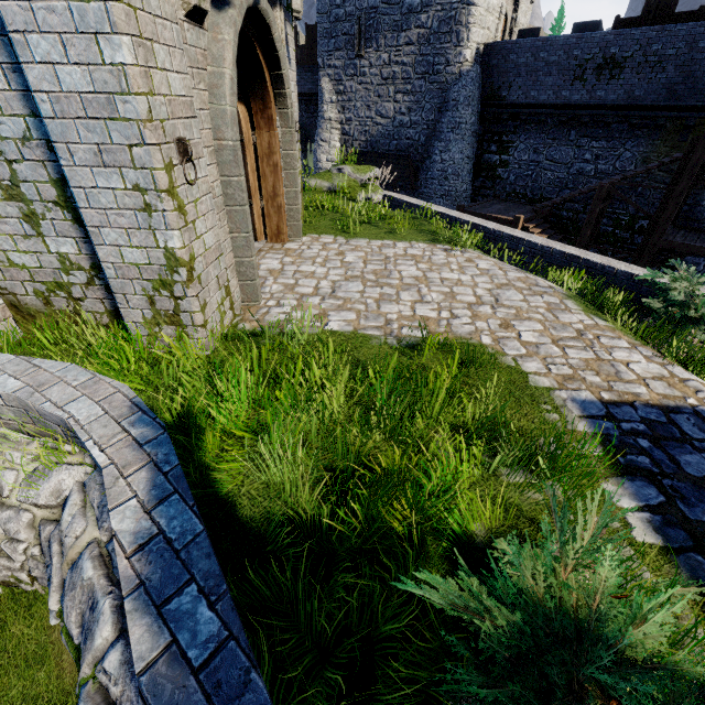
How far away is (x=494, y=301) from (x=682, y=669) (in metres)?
5.24

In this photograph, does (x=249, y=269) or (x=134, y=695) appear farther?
(x=249, y=269)

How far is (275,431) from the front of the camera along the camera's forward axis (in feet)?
10.6

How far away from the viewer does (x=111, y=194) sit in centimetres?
341

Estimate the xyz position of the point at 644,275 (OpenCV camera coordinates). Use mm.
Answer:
(4661, -1220, 5617)

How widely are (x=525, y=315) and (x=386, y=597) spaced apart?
4.62 meters

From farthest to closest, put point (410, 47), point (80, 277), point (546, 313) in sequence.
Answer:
point (410, 47) > point (546, 313) > point (80, 277)

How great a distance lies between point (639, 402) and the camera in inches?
154

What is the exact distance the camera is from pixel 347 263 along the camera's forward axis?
720cm

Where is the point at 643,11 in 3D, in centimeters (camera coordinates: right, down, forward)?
(1221, -1429, 1477)

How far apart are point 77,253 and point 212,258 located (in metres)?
1.44

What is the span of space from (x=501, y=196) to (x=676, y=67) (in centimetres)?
835

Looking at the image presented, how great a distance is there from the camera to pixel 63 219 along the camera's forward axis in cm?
381

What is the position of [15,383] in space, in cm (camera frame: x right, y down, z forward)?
(-288, 27, 301)

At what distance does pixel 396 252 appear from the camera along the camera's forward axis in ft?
25.7

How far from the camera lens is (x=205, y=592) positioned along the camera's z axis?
1754mm

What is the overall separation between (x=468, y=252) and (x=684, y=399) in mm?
5033

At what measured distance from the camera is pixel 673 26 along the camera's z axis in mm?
13797

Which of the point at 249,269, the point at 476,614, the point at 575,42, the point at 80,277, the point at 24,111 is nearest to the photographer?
the point at 476,614

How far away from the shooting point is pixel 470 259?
300 inches

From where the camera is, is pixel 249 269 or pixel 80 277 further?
pixel 249 269

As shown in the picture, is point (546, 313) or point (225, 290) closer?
point (225, 290)

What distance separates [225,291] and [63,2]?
9.30ft
